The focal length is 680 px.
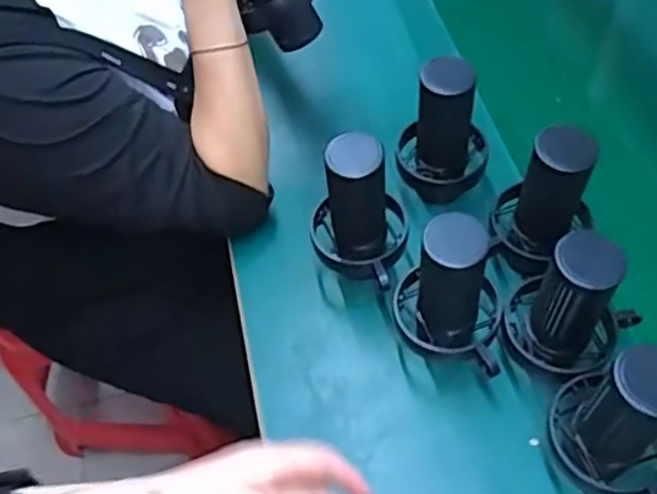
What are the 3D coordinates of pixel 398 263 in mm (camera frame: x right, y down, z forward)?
(71, 17, 689)

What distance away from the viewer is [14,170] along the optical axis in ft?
2.138

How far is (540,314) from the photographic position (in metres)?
0.578

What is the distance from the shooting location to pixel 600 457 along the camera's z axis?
54.6cm

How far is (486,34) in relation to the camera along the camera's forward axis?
4.672 ft

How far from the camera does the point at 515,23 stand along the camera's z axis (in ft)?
4.674

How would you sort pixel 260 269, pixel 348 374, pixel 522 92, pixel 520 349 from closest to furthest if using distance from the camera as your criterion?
pixel 520 349 < pixel 348 374 < pixel 260 269 < pixel 522 92

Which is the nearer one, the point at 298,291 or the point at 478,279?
the point at 478,279

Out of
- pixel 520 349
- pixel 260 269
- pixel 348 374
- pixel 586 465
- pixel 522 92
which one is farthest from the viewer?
pixel 522 92

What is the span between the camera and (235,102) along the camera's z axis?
68.9cm

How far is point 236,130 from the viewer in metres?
0.697

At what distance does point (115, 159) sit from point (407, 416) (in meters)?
0.373

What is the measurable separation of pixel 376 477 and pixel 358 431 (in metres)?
0.045

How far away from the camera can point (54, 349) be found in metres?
0.919

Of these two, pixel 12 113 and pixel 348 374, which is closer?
pixel 12 113

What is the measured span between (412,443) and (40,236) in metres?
0.474

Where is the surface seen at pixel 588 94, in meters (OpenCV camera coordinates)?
(0.543, -0.318, 1.425)

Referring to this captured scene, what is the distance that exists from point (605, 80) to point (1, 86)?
117.7 cm

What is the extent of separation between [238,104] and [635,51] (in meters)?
0.968

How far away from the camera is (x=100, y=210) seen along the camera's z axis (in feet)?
2.265

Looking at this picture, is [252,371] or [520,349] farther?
[252,371]

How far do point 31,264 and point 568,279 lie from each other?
0.613m

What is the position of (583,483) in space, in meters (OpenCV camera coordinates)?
(0.206, 0.191, 0.550)
